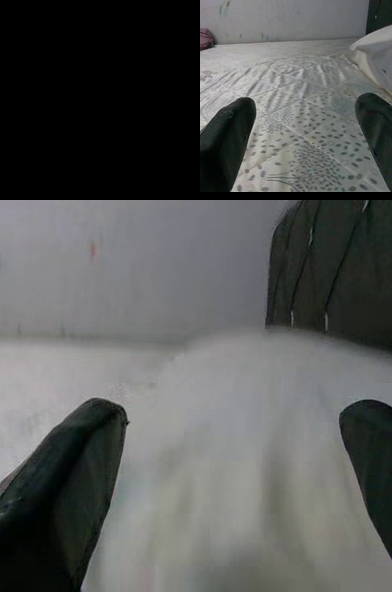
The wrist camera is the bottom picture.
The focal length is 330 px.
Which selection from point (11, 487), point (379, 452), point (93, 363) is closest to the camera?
point (11, 487)

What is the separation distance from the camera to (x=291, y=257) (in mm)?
905

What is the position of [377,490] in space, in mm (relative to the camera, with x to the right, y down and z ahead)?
(45, 23, 81)

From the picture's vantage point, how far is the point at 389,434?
0.078 metres

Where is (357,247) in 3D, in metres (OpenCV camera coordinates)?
(0.250, -0.230, 0.503)

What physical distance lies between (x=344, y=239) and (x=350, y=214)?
3.8 centimetres

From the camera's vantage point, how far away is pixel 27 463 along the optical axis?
6.6 centimetres

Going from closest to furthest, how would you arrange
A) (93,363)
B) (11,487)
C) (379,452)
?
(11,487) < (379,452) < (93,363)

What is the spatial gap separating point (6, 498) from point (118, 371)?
87.5 cm

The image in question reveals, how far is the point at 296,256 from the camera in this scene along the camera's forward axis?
858 millimetres

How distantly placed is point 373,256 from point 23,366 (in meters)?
0.885

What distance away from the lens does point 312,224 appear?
744 mm

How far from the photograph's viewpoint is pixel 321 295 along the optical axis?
0.659 m

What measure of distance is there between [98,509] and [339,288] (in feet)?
1.964

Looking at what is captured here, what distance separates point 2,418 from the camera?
1.908ft

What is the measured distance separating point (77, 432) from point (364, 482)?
7.4cm

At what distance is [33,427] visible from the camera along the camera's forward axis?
552mm

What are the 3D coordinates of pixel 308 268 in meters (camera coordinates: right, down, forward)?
(0.259, -0.295, 0.754)

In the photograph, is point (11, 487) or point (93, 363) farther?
point (93, 363)

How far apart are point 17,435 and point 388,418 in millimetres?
547

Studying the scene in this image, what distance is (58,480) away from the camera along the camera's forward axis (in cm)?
6.2
